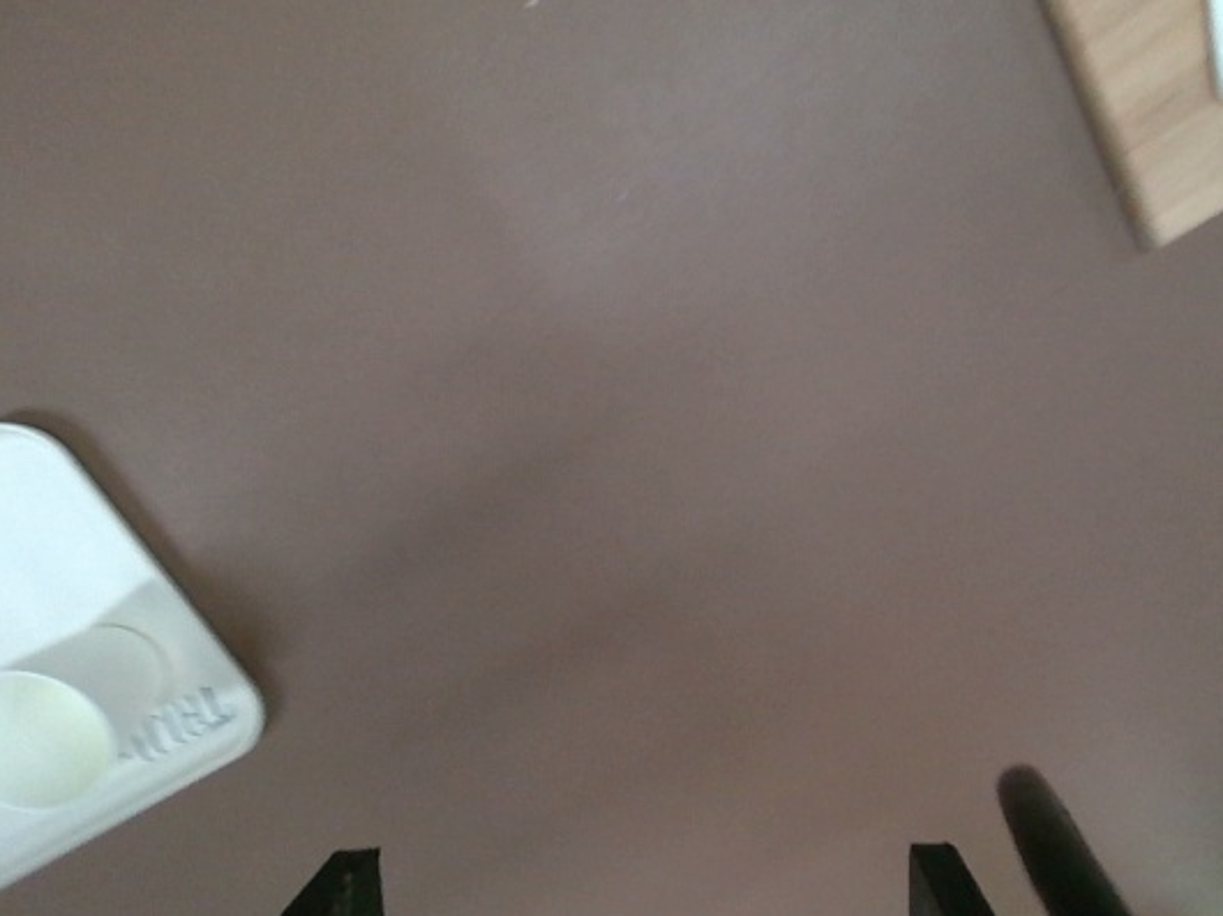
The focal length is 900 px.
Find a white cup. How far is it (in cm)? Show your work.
Position in the image: (44, 721)
Edges: (33, 656), (94, 786)
Span in pixels = √((94 − 33)² + (786 − 656)²) = 144 px
Actual span ≈ 7.1 cm
Depth = focal length × actual span ÷ span in pixels = 900 × 7.1 ÷ 144 = 44.4 cm
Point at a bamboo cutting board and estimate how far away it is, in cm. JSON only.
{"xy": [1189, 151], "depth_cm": 47.1}
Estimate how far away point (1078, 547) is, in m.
0.55
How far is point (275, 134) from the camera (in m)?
0.44
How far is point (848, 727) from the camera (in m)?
0.57
